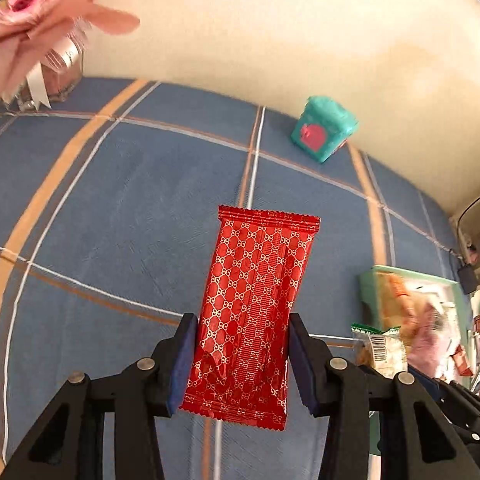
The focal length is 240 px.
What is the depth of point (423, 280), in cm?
25.7
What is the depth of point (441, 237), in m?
0.393
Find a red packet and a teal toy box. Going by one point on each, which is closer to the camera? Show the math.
Red packet: at (239, 372), depth ~ 10.1 cm
Teal toy box: at (324, 126), depth ~ 28.5 cm
Compare the depths: 10.1 < 28.5
Answer: red packet
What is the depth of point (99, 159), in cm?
21.5
